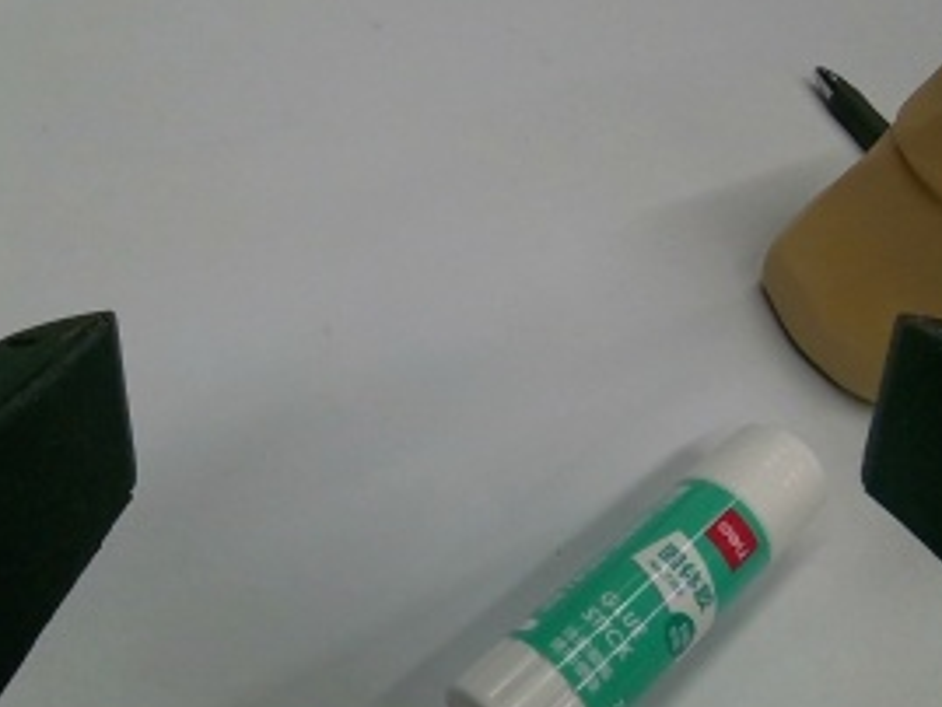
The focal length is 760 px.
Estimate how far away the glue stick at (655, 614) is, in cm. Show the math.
True span: about 2.3 cm
Edges: (599, 558), (688, 647)
Span in pixels = sqrt((688 - 599)^2 + (647 - 558)^2) = 126 px
Depth = focal length * true span / span in pixels = 760 * 2.3 / 126 = 13.9 cm
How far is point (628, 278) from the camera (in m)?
0.230
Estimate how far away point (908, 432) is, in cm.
8.8
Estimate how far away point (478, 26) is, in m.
0.293
